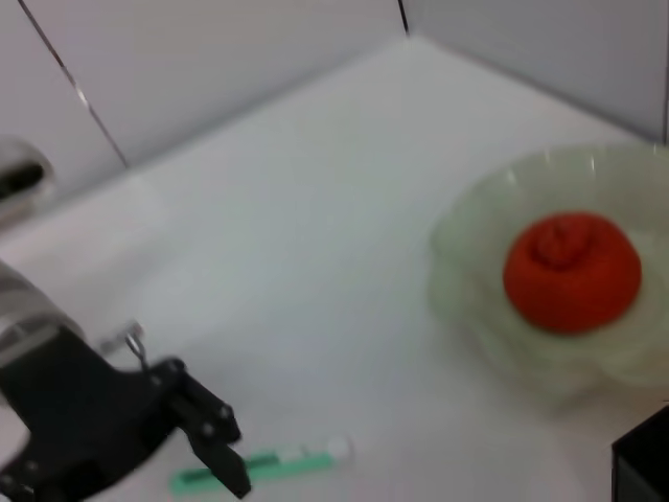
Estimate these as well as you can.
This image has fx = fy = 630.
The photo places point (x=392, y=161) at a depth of 651 mm.
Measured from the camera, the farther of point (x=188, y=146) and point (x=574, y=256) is point (x=188, y=146).
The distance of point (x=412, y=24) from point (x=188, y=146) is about 330 mm.
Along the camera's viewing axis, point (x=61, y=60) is 710 mm out.
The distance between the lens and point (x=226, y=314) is 552 mm.
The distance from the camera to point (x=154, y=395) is 304 mm.
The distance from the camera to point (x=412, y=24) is 830 mm.
